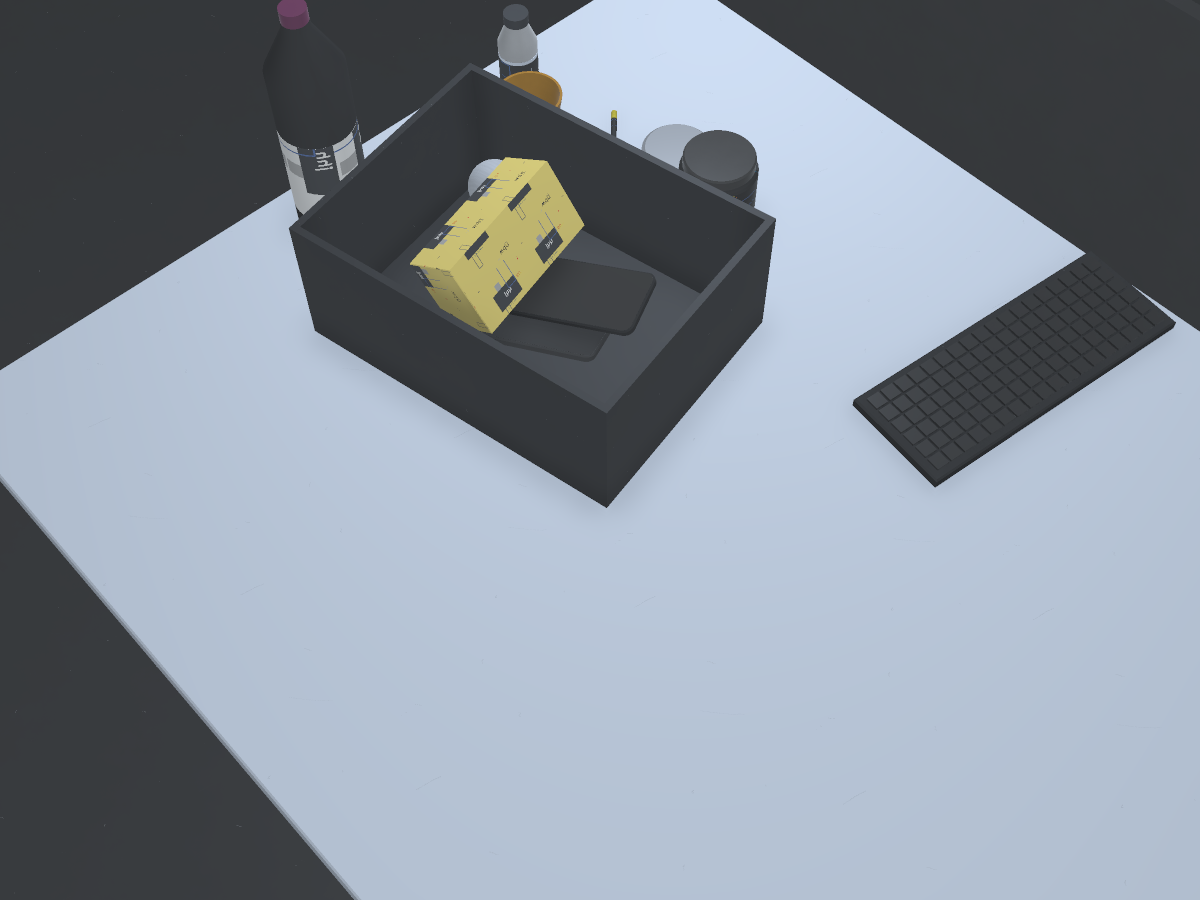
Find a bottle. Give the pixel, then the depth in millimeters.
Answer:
[311, 106], 1611 millimeters

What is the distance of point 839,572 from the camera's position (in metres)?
1.547

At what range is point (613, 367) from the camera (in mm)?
1687

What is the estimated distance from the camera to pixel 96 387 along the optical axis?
66.08 inches

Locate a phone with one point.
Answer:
(588, 296)

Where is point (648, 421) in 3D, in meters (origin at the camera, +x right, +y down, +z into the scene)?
(0.049, -0.029, 1.564)

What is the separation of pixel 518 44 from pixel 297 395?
503mm

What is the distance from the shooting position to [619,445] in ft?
5.005

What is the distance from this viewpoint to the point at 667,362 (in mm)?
1522

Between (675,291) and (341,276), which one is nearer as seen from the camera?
(341,276)

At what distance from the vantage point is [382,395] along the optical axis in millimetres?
1671

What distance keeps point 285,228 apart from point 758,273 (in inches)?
22.42

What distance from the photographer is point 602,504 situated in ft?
5.217

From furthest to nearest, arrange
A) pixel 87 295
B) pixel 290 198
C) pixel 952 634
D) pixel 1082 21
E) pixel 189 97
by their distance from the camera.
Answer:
1. pixel 189 97
2. pixel 87 295
3. pixel 290 198
4. pixel 1082 21
5. pixel 952 634

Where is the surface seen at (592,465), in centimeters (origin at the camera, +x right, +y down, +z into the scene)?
(-0.7, 1.5, 154.2)

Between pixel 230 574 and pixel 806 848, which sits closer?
pixel 806 848

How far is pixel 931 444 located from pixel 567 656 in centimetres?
44.6

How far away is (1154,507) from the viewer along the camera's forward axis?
1588mm

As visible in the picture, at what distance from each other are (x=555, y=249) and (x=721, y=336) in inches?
7.84
